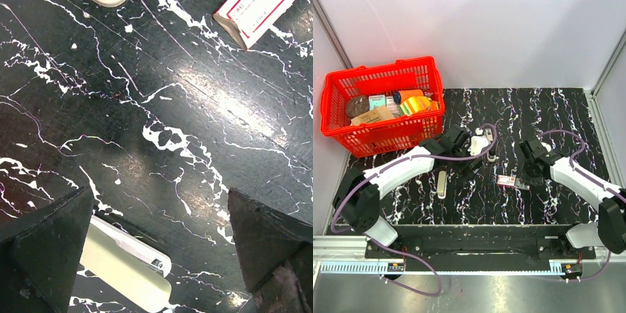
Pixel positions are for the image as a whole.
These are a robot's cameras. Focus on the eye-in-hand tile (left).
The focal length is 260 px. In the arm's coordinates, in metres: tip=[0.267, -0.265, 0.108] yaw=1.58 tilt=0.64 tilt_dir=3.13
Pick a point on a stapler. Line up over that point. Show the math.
Stapler: pixel (125, 266)
Going straight down, the gripper lands at: (158, 157)
Gap right in the image ≈ -0.028 m
Gap up in the image ≈ -0.086 m
Image right, in the arm's axes = (cos(yaw), sin(yaw)) = (cos(1.58), sin(1.58)) = (-0.009, 1.000)
Image up, in the arm's axes = (-sin(yaw), cos(yaw)) = (-1.000, -0.009)
Move = gap right × image right + gap up × image up = -0.028 × (-0.009, 1.000) + (-0.086) × (-1.000, -0.009) = (0.086, -0.027) m
Target = tip + move = (0.267, -0.265) + (0.086, -0.027) = (0.353, -0.292) m
Distance to move = √(0.086² + (-0.027)²) = 0.090 m
Already lined up (within 0.02 m)? 0.090 ≥ 0.02, so no
